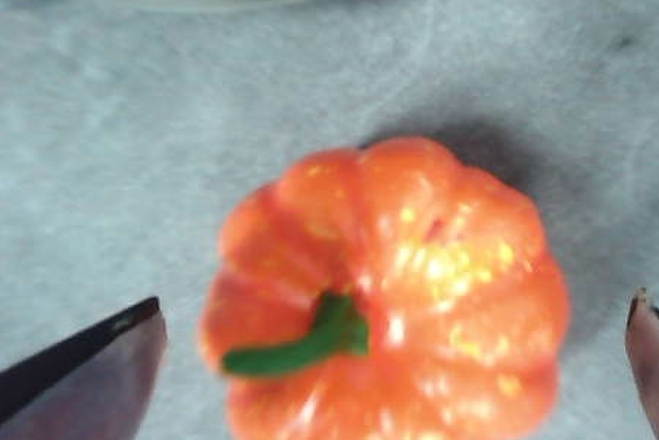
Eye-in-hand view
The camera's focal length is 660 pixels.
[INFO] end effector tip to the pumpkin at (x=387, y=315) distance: 0.4 cm
